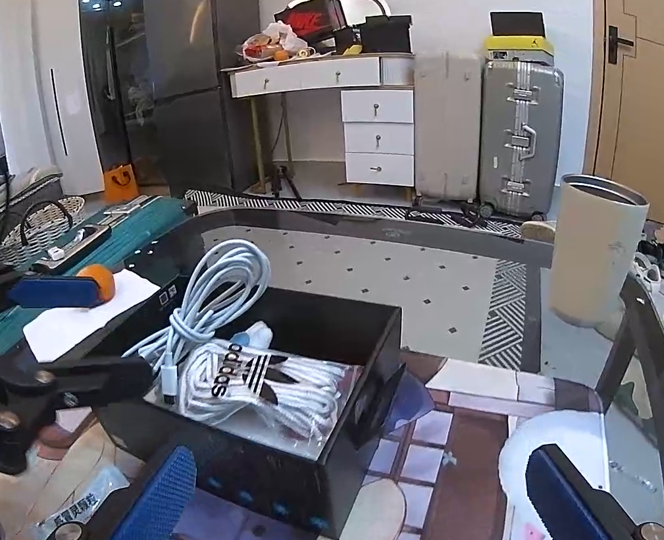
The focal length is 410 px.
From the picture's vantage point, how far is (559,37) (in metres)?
1.608

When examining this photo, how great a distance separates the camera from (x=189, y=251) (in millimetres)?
549

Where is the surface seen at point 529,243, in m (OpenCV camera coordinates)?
(0.266, -0.044, 0.504)

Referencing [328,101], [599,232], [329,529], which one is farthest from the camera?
[328,101]

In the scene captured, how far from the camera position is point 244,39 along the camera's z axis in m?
2.093

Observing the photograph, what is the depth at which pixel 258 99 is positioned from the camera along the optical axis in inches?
86.82

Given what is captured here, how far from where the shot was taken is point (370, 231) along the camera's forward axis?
0.553 meters

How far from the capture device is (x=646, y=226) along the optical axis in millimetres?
1693

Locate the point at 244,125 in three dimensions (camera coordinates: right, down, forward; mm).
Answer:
(-511, -852, 2218)

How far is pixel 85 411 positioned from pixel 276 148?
238.8cm

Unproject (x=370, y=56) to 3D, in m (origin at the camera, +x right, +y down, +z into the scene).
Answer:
(0.156, -0.984, 1.664)

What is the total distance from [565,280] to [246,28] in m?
2.416

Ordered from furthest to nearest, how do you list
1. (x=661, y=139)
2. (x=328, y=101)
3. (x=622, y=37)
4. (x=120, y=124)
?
(x=120, y=124), (x=328, y=101), (x=661, y=139), (x=622, y=37)

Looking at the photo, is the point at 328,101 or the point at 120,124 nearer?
the point at 328,101

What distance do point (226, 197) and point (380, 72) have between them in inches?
43.90

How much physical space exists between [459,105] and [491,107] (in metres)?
0.141

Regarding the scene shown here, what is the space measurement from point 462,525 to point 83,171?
11.720 feet

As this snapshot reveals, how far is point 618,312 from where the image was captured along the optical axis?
34.4 cm

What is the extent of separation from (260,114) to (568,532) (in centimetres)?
249.0

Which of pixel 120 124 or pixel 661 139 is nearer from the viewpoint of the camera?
pixel 661 139

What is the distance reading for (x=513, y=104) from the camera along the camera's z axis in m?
1.487

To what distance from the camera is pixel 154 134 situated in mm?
2444
